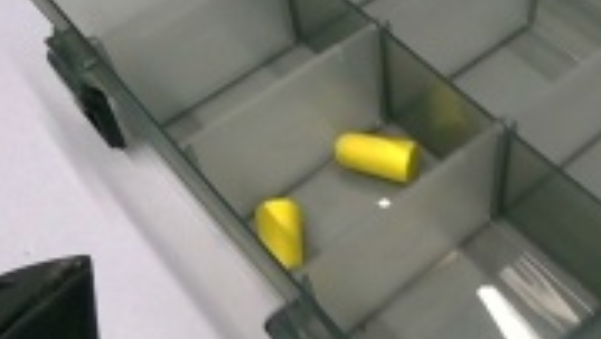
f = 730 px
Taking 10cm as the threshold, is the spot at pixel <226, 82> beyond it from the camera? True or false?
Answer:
true
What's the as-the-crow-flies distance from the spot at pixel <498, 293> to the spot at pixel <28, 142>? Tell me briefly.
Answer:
Approximately 16.2cm.
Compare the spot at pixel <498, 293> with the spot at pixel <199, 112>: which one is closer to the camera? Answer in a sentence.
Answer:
The spot at pixel <498, 293> is nearer the lens.
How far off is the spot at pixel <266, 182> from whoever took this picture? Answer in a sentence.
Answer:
I'd estimate 21.3cm.
